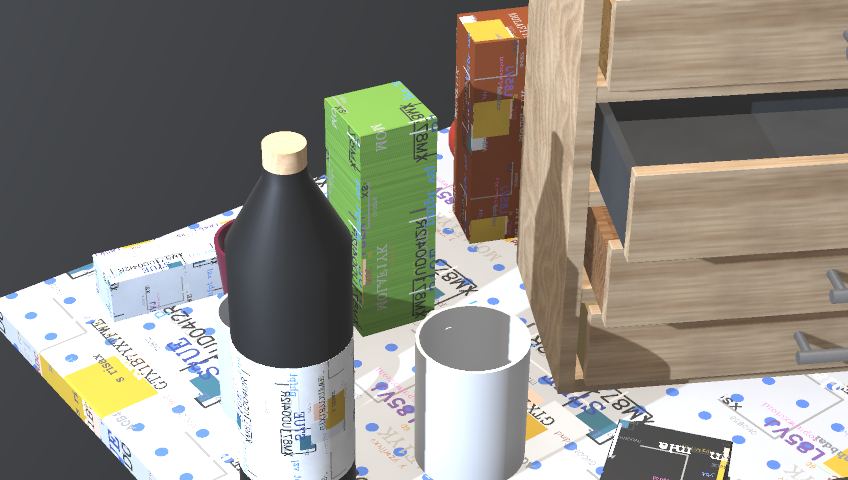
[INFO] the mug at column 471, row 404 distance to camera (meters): 1.26
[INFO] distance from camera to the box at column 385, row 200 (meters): 1.40
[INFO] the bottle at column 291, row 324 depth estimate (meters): 1.16
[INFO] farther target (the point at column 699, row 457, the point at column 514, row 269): point at column 514, row 269
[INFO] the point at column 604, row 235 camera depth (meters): 1.30
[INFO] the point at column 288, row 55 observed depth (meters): 1.71
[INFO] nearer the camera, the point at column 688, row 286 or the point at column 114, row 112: point at column 688, row 286
